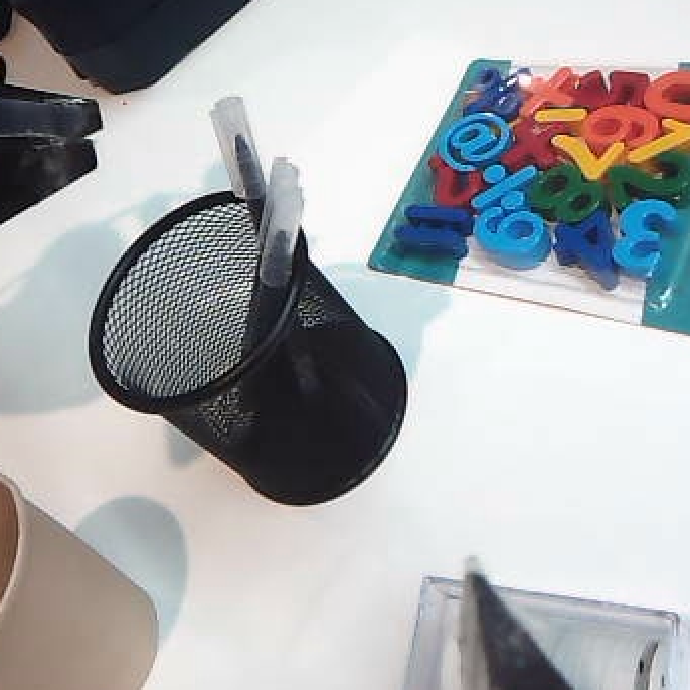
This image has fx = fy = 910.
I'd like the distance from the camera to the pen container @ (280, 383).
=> approximately 0.308 meters
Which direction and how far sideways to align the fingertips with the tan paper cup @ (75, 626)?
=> left 0.072 meters
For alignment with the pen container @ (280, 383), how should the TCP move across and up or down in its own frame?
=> left 0.002 meters; down 0.123 meters
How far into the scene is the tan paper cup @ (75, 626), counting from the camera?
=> approximately 0.316 meters
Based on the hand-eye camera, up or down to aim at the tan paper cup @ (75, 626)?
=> down
